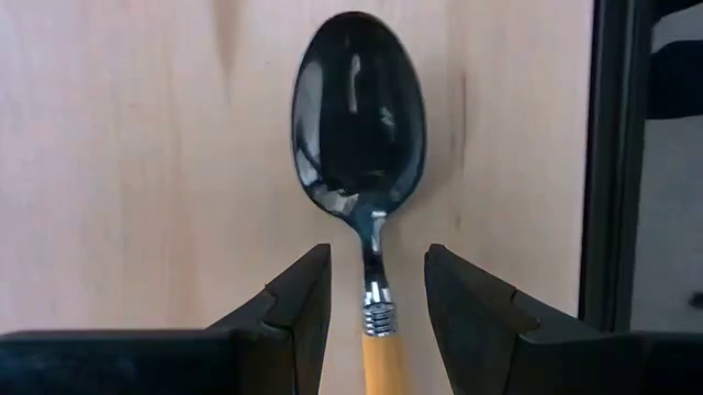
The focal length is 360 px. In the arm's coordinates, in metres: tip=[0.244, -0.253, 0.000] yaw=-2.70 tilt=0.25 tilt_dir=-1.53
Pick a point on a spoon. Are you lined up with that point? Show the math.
Spoon: at (360, 121)
Where the gripper would land: (383, 257)
Gap right in the picture ≈ -0.009 m
Gap up in the picture ≈ 0.043 m
Picture right, in the arm's axes = (cos(yaw), sin(yaw)) = (cos(-2.70), sin(-2.70)) = (-0.904, -0.427)
Picture up, in the arm's axes = (-sin(yaw), cos(yaw)) = (0.427, -0.904)
Move = gap right * picture right + gap up * picture up = -0.009 * (-0.904, -0.427) + 0.043 * (0.427, -0.904) = (0.026, -0.035) m
Target = tip + move = (0.244, -0.253) + (0.026, -0.035) = (0.270, -0.288) m
Length of the move = sqrt(0.026^2 + (-0.035)^2) = 0.044 m
Lined up (within 0.02 m)? 0.044 >= 0.02, so no
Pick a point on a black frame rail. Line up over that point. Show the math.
Black frame rail: at (615, 165)
Where the gripper would land: (383, 257)
Gap right in the picture ≈ 0.092 m
Gap up in the picture ≈ 0.029 m
Picture right, in the arm's axes = (cos(yaw), sin(yaw)) = (cos(-2.70), sin(-2.70)) = (-0.904, -0.427)
Picture up, in the arm's axes = (-sin(yaw), cos(yaw)) = (0.427, -0.904)
Move = gap right * picture right + gap up * picture up = 0.092 * (-0.904, -0.427) + 0.029 * (0.427, -0.904) = (-0.071, -0.066) m
Target = tip + move = (0.244, -0.253) + (-0.071, -0.066) = (0.173, -0.319) m
Length of the move = sqrt((-0.071)^2 + (-0.066)^2) = 0.097 m
Lined up to begin with (within 0.02 m)? 0.097 >= 0.02, so no
